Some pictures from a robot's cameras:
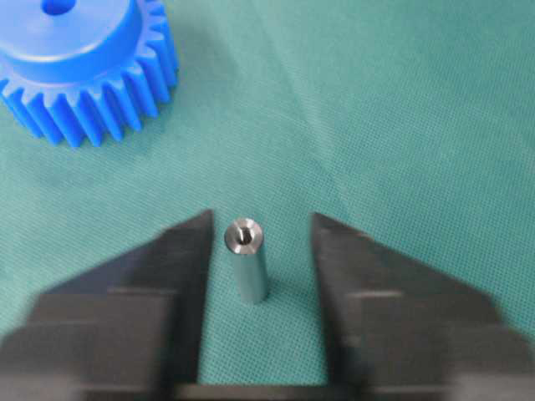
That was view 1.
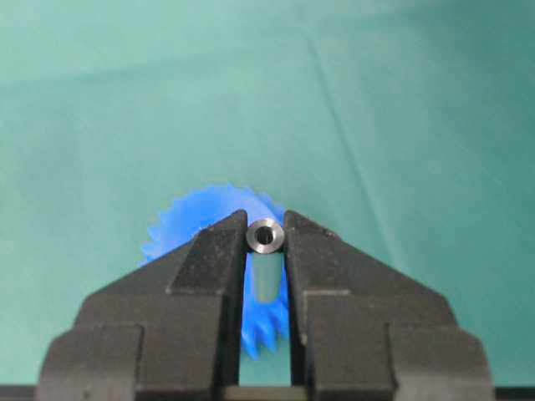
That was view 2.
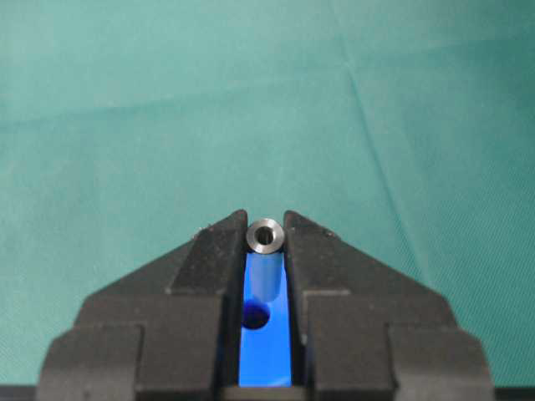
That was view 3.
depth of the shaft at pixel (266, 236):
5.8 inches
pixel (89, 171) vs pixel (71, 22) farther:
Pixel (71, 22)
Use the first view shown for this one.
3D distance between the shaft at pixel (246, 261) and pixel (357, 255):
2.0 inches
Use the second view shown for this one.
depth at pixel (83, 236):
11.9 inches
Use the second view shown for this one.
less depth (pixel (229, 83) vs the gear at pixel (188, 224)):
The gear at pixel (188, 224)
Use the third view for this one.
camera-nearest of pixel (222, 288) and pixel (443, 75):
Pixel (222, 288)
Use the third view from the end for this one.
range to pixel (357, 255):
4.5 inches
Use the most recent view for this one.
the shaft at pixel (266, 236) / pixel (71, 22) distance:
11.5 inches
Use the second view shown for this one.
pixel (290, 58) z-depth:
14.1 inches
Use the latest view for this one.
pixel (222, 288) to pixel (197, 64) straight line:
10.6 inches
